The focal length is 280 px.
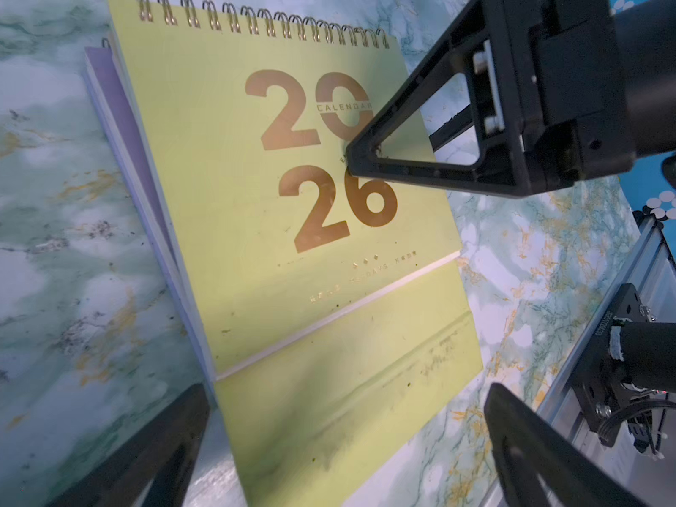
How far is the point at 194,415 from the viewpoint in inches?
3.66

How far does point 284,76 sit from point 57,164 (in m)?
0.104

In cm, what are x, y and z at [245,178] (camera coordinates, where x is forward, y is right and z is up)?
(11.8, -3.9, 3.0)

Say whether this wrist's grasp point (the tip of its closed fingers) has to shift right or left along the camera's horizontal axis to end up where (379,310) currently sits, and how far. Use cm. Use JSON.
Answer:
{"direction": "right", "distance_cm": 2.0}

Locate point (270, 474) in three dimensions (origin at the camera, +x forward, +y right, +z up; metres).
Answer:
(0.114, -0.026, -0.079)

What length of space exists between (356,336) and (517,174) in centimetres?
9.2

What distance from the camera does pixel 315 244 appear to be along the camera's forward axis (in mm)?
132

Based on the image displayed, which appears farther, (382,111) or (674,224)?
(674,224)

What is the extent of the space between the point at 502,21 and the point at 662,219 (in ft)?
2.099

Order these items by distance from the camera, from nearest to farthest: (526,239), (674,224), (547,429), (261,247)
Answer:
(547,429) → (261,247) → (526,239) → (674,224)

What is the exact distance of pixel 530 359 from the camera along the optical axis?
0.253 meters

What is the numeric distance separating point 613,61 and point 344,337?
13.4 centimetres

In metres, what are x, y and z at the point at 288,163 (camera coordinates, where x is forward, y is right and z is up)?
(0.128, -0.022, 0.039)

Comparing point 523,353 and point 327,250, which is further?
point 523,353

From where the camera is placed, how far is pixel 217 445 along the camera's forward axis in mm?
133

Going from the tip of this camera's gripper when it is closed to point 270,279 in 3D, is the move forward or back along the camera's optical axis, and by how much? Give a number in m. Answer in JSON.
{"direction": "forward", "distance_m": 0.022}

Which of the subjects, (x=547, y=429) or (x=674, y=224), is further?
(x=674, y=224)

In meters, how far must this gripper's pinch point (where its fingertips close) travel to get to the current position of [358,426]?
0.050

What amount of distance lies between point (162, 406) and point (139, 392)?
1.1 cm

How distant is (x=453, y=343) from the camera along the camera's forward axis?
0.175m

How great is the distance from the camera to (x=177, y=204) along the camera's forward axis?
0.105 m

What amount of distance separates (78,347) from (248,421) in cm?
7.3

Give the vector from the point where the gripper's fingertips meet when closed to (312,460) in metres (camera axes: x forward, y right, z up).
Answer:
(0.025, -0.012, -0.035)

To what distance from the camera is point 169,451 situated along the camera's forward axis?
82mm

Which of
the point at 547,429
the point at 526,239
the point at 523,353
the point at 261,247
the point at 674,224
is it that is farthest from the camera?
the point at 674,224

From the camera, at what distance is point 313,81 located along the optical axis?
14.0cm

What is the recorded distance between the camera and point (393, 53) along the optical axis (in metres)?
0.173
